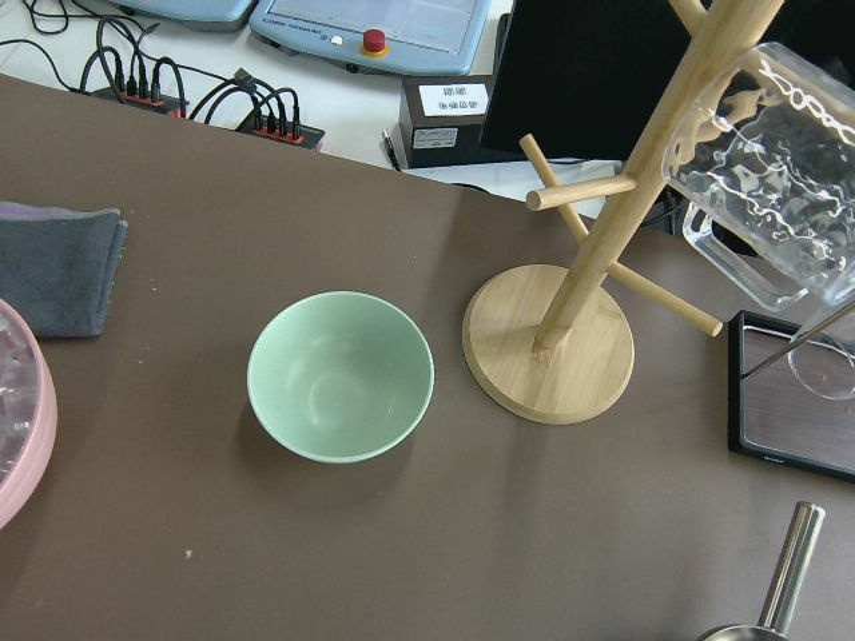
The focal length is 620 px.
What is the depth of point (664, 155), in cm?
30.2
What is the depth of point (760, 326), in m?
0.561
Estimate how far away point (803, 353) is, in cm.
55.2
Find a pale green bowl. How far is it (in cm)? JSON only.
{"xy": [339, 374], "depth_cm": 49.4}
